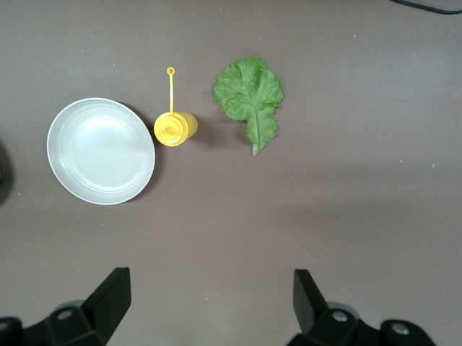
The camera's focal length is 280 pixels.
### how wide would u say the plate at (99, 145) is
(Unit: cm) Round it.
It measures about 20 cm.

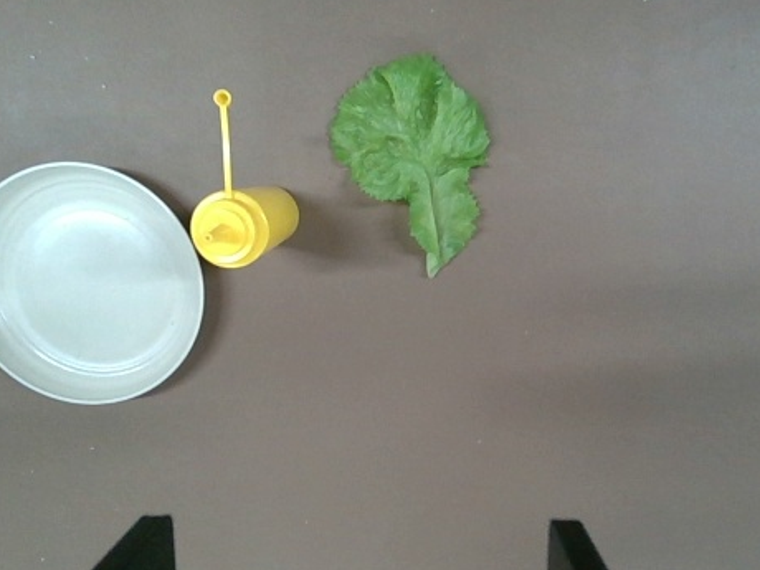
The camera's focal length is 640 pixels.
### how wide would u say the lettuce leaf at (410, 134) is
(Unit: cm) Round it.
It measures about 14 cm.

